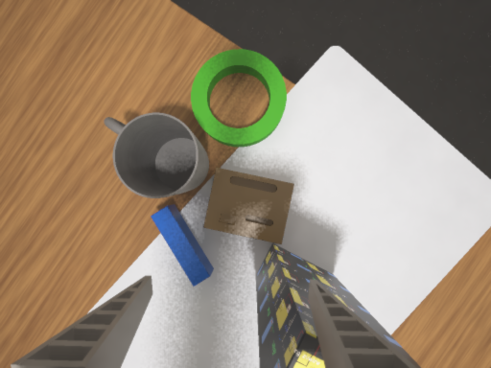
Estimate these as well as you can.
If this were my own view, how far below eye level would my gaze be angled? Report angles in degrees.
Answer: 89
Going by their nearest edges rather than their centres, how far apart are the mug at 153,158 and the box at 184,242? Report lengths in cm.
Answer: 1.5
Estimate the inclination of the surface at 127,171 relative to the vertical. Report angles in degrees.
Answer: 2
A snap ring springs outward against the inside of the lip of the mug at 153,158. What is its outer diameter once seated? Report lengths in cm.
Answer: 7.6
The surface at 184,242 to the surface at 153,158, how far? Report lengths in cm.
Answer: 11.2
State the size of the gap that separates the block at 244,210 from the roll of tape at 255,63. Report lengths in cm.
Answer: 3.1
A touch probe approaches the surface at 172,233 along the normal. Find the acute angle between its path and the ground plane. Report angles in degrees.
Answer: 90
